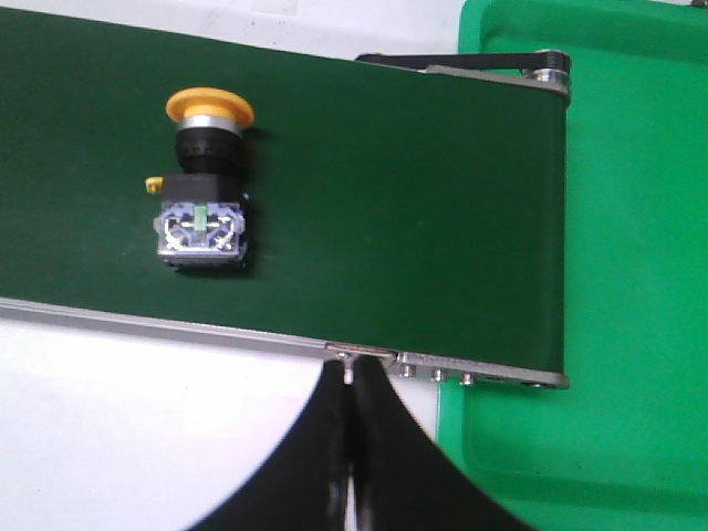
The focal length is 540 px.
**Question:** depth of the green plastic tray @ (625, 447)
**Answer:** 0.308 m

